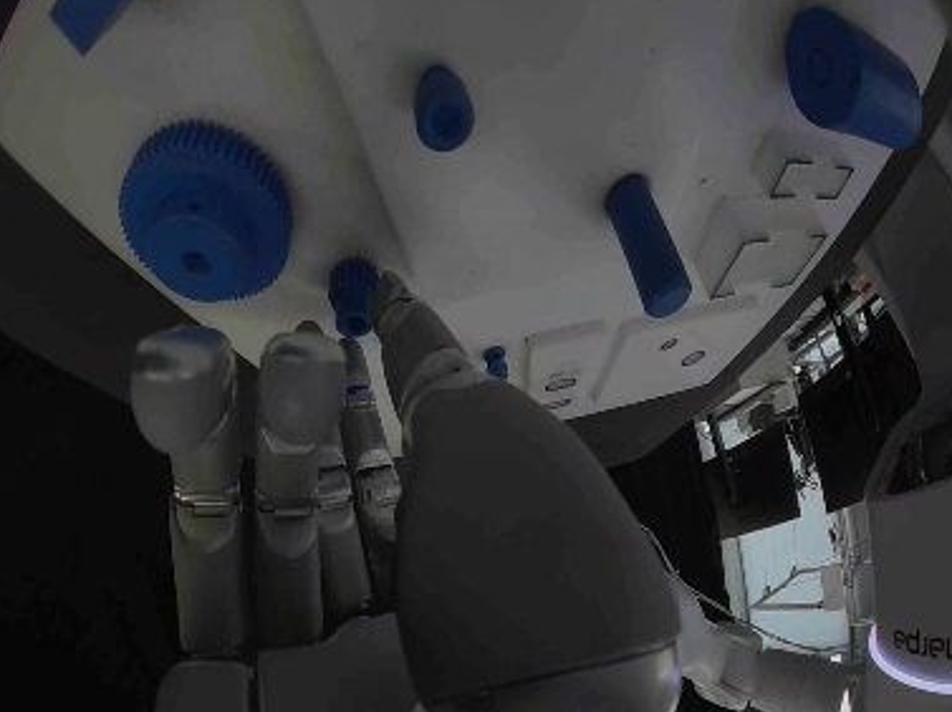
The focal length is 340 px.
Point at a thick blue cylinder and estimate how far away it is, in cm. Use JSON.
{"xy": [655, 266], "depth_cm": 8.5}
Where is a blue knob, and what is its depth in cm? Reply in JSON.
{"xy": [205, 210], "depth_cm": 8.0}
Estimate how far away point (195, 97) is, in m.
0.066
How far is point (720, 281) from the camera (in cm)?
12.6
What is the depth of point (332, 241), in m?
0.122
